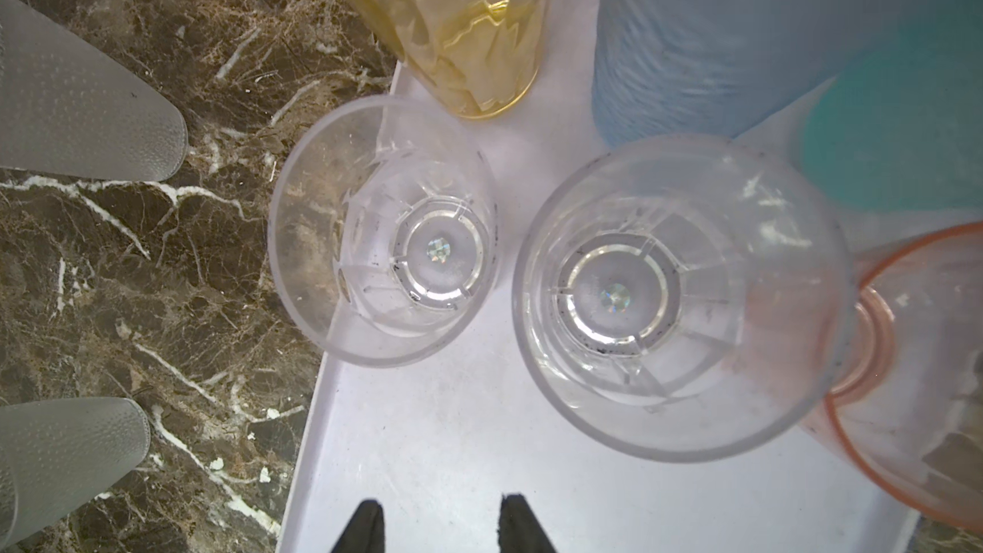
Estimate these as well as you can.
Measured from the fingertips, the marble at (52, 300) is 37.5 centimetres away.
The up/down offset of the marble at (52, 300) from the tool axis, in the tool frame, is 5.0 centimetres down.
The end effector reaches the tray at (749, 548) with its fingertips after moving 14.4 centimetres right, 8.9 centimetres down and 4.7 centimetres forward.
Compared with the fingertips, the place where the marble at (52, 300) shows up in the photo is higher.
